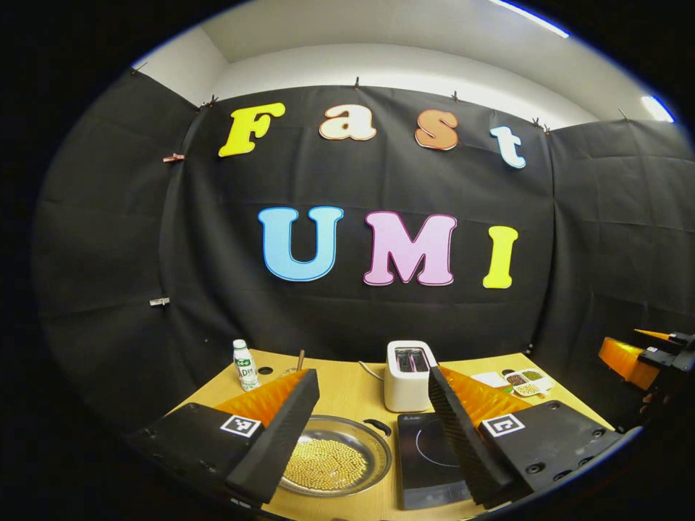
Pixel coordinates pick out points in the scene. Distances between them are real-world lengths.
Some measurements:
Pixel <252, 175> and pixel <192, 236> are 403 mm apart.
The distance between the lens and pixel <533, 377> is 528 mm.
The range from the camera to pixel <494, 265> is 864 mm.
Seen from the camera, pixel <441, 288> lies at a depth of 883 mm.
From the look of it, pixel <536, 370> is 564 mm from the camera.
